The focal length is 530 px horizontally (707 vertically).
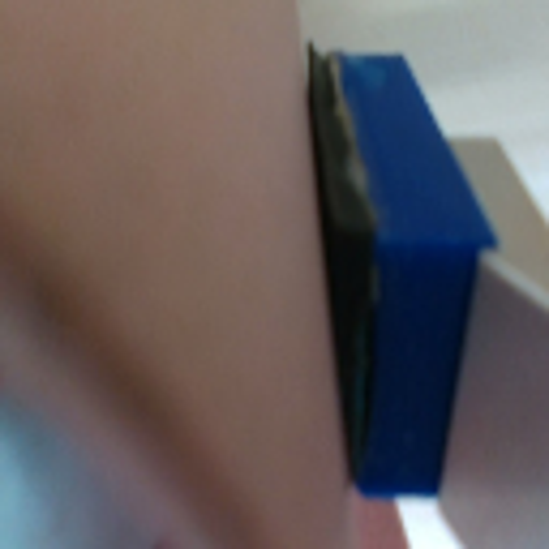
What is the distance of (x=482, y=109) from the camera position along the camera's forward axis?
0.14m

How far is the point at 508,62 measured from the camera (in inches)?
5.29
